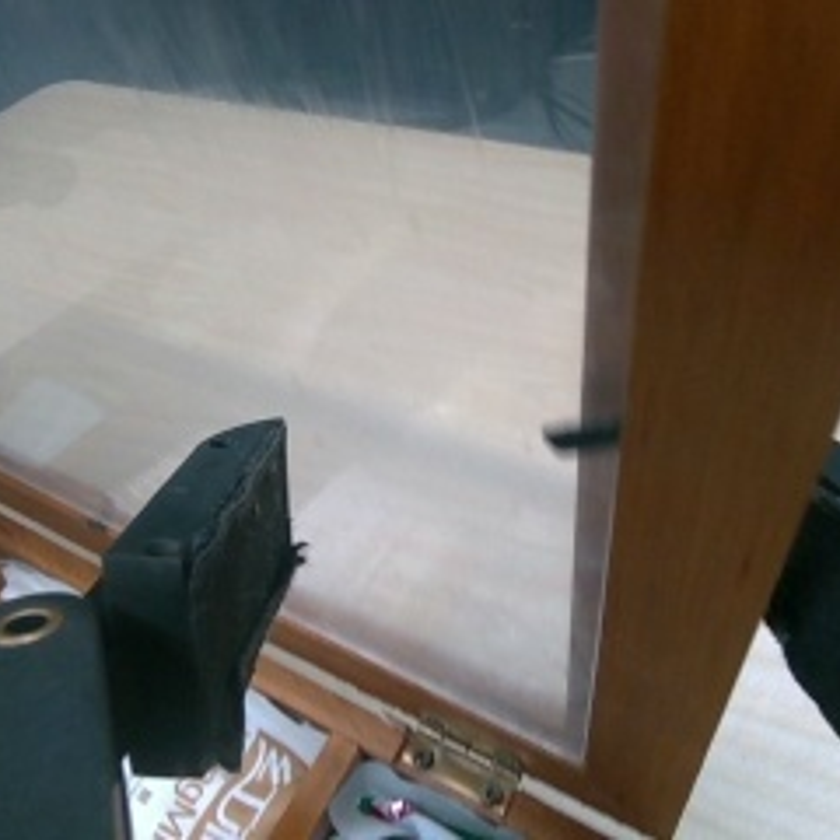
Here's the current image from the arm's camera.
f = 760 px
Query: Give me the width of the brass hinge located at (474, 768), please.
Result: Approximately 11 millimeters.
Query: Next: overall length of the brass hinge located at (474, 768).
Result: Approximately 24 millimeters.
